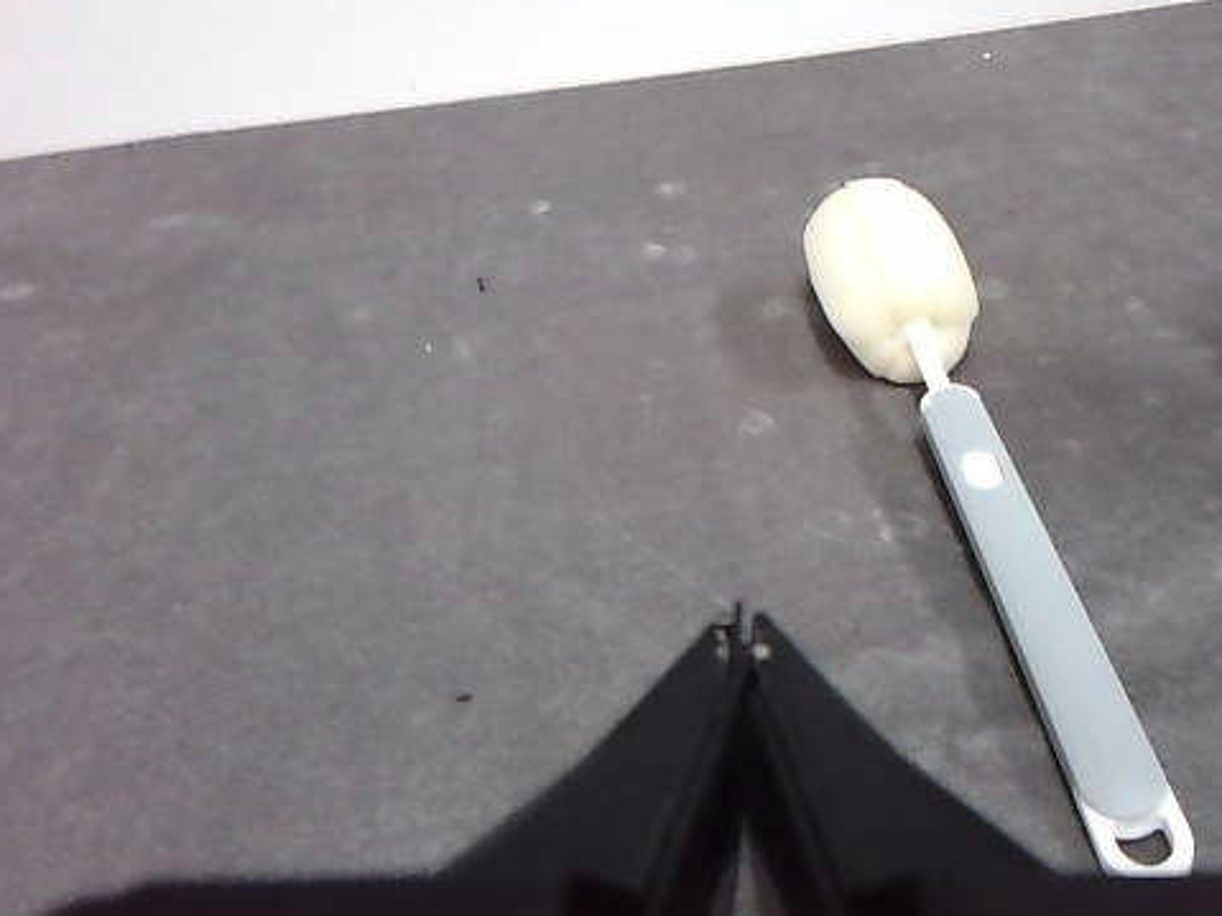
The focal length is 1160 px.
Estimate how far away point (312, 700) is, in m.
0.296
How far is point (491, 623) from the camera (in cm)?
31.5
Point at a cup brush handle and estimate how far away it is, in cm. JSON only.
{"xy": [1116, 776], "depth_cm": 24.3}
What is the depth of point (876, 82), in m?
0.686
